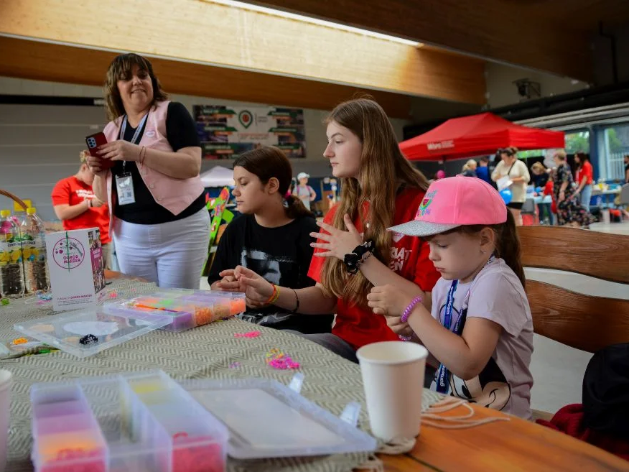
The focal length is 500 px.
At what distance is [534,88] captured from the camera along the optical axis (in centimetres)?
1160

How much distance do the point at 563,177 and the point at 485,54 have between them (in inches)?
135

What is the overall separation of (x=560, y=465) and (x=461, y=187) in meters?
0.69

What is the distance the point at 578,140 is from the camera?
511 inches

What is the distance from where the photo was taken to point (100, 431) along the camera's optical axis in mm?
493

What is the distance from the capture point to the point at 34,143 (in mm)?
8795

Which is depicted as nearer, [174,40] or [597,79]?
[174,40]

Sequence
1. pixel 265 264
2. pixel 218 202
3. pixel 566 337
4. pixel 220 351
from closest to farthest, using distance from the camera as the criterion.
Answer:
1. pixel 220 351
2. pixel 566 337
3. pixel 265 264
4. pixel 218 202

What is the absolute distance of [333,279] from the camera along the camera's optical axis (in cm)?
146

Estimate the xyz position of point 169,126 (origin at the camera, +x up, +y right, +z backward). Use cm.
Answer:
(42, -56, -193)

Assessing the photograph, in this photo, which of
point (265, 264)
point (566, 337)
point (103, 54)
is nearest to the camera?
point (566, 337)

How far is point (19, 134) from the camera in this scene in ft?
28.4

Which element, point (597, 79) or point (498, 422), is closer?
point (498, 422)

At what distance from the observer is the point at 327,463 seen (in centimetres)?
52

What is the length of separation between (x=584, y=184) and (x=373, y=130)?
961cm

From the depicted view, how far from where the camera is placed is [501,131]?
23.3 ft

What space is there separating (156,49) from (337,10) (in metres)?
2.35

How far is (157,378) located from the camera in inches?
24.7

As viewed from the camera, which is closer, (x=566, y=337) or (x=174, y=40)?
(x=566, y=337)

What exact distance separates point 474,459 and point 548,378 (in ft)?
7.02

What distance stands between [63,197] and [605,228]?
921 centimetres

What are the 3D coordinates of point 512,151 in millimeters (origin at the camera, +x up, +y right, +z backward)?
(1397, 3285, -8422)

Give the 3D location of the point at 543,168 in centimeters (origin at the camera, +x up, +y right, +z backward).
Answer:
(156, 528, -1170)
